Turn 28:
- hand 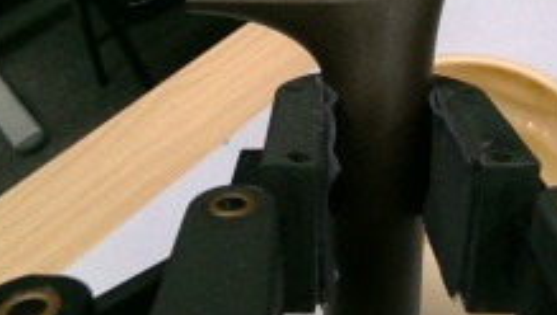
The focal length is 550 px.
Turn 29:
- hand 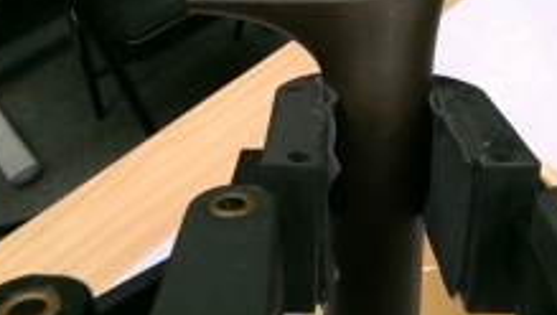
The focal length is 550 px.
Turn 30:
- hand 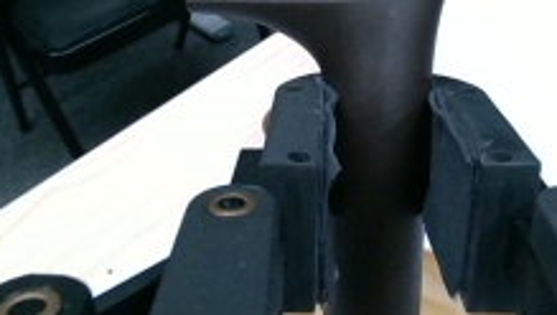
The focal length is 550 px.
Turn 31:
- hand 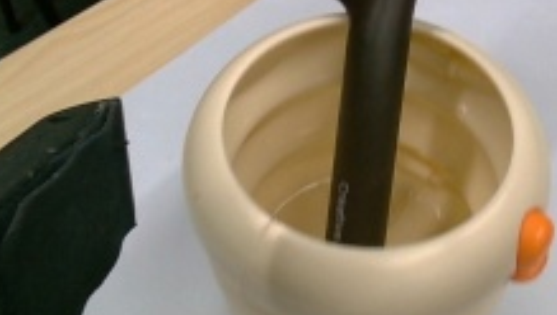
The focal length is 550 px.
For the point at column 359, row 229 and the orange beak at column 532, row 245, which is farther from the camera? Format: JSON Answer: {"result": "point at column 359, row 229"}
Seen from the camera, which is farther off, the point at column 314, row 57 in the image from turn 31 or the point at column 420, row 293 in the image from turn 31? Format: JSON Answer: {"result": "point at column 314, row 57 in the image from turn 31"}
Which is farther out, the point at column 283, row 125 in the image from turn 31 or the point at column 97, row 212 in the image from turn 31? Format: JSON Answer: {"result": "point at column 283, row 125 in the image from turn 31"}
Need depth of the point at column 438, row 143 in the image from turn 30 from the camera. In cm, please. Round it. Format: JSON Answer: {"result_cm": 9}
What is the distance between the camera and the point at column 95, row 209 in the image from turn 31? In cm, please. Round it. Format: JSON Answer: {"result_cm": 9}
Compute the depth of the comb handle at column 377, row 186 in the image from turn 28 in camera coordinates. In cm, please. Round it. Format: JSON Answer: {"result_cm": 10}
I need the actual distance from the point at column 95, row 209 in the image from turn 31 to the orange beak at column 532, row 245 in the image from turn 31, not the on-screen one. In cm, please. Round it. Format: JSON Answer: {"result_cm": 10}
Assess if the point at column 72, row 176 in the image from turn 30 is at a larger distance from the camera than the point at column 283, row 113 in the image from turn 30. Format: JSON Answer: {"result": true}
